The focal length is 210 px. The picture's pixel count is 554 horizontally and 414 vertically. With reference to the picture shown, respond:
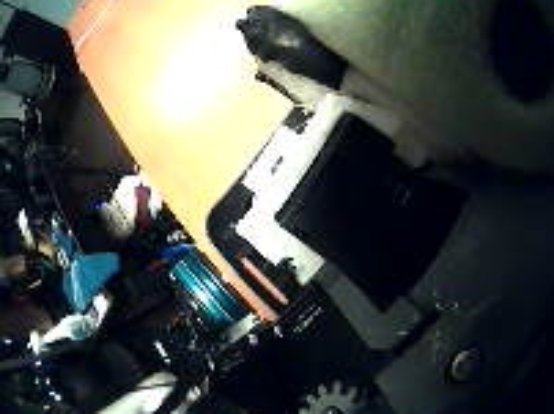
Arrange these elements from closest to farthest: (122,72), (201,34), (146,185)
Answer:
(201,34)
(122,72)
(146,185)

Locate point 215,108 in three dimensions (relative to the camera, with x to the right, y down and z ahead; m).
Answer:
(-0.145, -0.244, 0.455)

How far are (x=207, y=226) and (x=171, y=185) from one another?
25.1 centimetres

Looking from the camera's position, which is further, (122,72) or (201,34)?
(122,72)

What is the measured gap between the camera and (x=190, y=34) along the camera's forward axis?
1.479 ft

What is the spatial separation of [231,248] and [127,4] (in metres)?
1.238

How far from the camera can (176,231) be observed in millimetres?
1072

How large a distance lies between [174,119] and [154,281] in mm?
543

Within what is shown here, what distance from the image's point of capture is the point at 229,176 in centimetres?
46.1

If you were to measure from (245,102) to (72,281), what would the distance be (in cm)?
80.5

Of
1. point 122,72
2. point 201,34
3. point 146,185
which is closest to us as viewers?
point 201,34

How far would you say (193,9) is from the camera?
440 mm

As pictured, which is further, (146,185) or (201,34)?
(146,185)

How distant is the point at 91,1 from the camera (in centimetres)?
58.6

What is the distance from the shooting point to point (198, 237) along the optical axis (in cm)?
49.2

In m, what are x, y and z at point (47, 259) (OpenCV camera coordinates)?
(-0.931, 0.307, 0.536)

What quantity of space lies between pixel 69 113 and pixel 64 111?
0.993 ft

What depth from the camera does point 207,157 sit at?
0.469m

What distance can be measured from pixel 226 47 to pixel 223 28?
0.254ft

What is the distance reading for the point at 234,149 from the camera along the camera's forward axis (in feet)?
1.488

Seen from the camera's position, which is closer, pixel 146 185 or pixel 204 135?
pixel 204 135

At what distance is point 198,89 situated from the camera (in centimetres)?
46.0

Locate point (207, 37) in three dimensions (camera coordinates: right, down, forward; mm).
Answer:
(-175, -489, 441)
